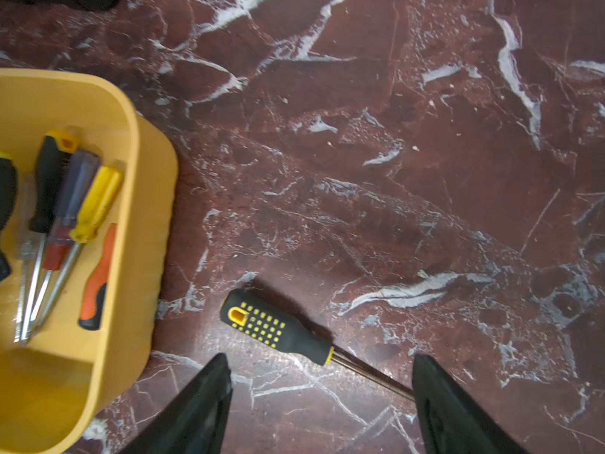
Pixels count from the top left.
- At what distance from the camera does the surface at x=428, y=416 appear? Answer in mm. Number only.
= 81
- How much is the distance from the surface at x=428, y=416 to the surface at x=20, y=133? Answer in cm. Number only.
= 36.1
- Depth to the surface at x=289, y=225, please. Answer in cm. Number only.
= 22.8
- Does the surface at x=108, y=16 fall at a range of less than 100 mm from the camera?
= No
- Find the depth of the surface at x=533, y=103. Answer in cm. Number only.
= 20.3
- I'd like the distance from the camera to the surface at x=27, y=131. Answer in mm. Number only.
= 247
